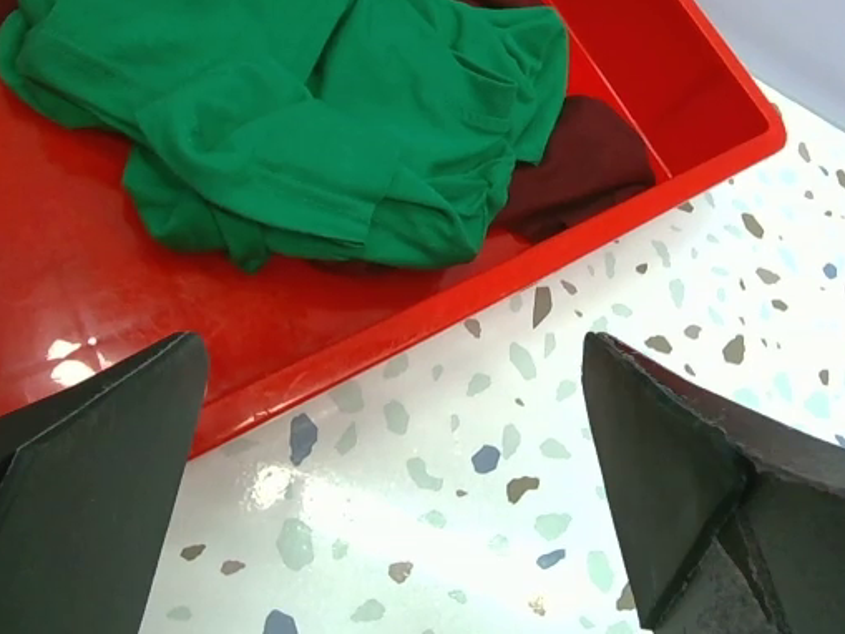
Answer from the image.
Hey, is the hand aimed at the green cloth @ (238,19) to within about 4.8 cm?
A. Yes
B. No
B. No
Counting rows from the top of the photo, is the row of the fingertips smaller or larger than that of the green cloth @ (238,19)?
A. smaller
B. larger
B. larger
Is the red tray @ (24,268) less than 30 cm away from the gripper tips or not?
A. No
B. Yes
B. Yes
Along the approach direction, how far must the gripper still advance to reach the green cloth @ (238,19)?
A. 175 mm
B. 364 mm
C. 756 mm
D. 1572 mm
A. 175 mm
